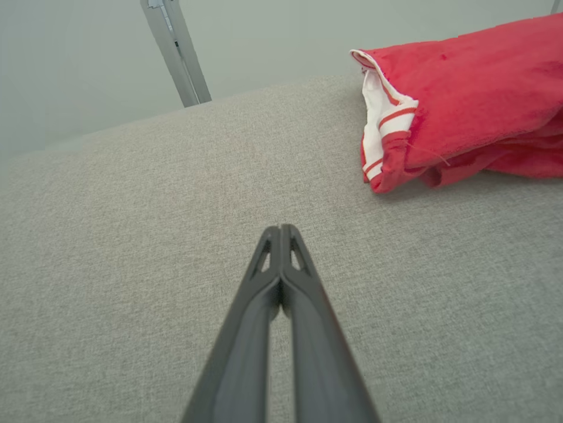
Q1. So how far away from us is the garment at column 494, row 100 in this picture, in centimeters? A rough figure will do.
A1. Approximately 17 centimeters

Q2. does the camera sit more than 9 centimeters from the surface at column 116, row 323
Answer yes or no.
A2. Yes

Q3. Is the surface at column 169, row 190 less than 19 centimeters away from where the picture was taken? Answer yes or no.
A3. No

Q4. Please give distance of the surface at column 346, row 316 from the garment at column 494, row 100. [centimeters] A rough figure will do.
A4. Approximately 15 centimeters

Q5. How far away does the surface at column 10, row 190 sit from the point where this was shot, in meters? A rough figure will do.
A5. Approximately 0.32 meters

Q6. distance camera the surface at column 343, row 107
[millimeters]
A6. Approximately 313 millimeters

